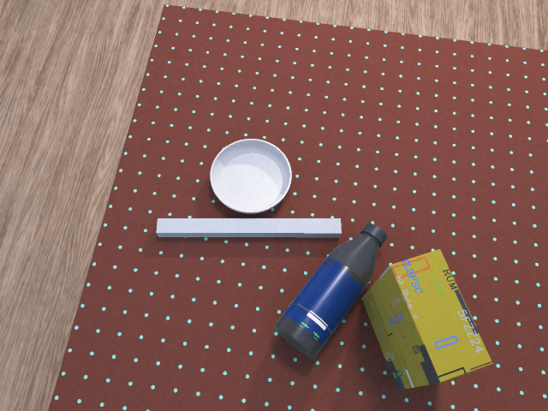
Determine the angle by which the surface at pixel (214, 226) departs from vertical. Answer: 90 degrees
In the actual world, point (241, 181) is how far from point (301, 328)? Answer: 9 in
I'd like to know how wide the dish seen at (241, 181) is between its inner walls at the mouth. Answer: 4 in
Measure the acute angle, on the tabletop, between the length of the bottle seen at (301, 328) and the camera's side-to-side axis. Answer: 52 degrees
